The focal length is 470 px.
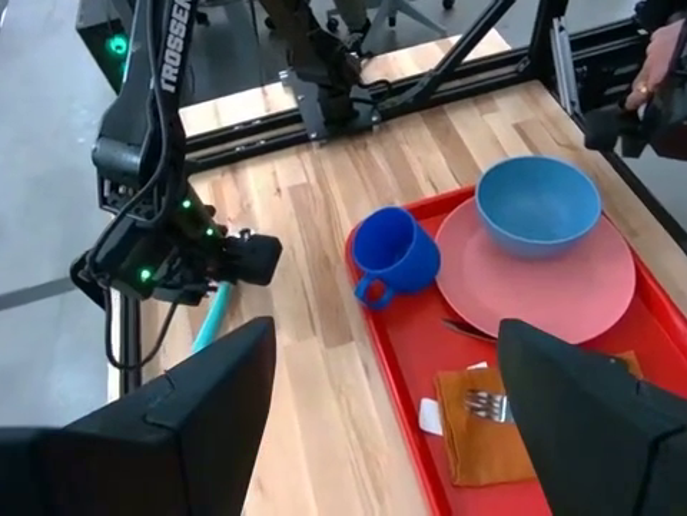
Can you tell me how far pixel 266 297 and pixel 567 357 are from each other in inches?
22.70

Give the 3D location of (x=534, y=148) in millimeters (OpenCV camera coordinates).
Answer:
(304, -174, 730)

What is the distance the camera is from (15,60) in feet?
9.872

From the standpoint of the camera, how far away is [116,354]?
2.004 feet

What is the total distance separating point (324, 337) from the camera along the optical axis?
1.950ft

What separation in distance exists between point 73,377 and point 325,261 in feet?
4.493

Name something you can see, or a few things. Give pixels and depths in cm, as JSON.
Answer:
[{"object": "tray", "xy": [392, 376], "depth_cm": 53.7}]

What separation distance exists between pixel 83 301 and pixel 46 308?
0.488 feet

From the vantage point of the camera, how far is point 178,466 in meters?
0.058

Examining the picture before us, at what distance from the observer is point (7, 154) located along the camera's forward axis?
2.445 metres

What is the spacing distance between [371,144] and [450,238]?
24.2 cm

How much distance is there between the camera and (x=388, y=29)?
2517 mm

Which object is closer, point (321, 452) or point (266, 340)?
point (266, 340)

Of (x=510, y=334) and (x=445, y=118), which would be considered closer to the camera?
(x=510, y=334)

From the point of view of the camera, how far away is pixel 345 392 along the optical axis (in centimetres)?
55.2

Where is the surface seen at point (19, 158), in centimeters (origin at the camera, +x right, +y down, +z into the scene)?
(-167.8, -51.5, 241.5)

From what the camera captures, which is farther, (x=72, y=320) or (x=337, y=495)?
(x=72, y=320)

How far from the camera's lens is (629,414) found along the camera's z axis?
0.211 feet
